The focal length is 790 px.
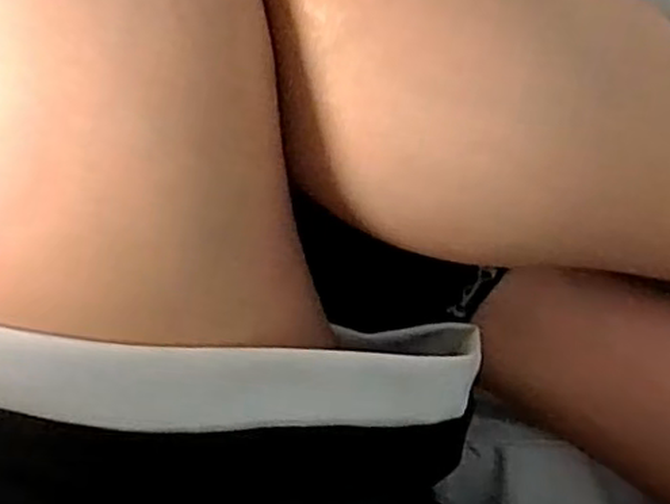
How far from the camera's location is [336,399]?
264 millimetres

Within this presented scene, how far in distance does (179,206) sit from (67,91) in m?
0.044

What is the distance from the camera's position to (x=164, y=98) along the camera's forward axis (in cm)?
20.1

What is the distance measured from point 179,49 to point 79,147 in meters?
0.036

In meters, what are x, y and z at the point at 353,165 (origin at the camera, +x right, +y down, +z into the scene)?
(0.006, -0.027, 0.245)

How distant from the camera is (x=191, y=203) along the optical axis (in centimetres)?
21.9

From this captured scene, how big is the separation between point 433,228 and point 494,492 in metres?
0.183

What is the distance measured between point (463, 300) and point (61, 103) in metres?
0.182

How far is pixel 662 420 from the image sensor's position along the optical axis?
1.012 feet

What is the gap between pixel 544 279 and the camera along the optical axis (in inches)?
13.09

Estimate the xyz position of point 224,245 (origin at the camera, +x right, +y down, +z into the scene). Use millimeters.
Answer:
(-33, -2, 235)

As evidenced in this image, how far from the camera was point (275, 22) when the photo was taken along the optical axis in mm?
222

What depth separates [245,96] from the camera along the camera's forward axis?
0.215 m

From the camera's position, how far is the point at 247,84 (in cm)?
21.5

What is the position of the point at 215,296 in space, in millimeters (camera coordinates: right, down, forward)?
(-36, 13, 240)

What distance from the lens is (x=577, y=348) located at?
32.5cm
